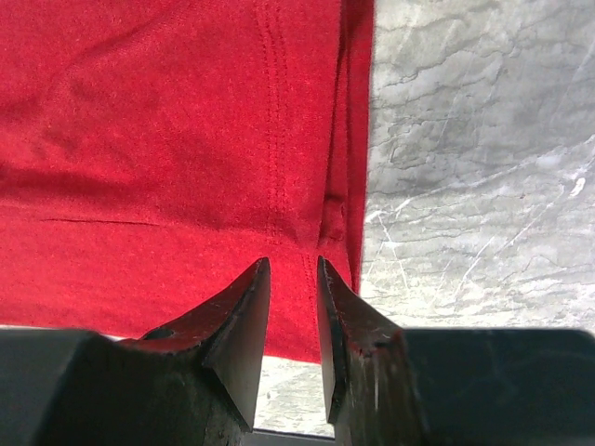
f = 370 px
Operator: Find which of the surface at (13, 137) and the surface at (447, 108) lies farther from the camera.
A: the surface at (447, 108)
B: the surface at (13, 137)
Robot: B
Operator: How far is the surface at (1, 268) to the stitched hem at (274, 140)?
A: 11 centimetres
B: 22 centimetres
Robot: B
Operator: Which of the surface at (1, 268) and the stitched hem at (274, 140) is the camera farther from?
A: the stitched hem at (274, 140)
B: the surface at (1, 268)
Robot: B
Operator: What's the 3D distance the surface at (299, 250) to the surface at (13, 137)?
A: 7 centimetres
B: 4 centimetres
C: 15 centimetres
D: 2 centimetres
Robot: C
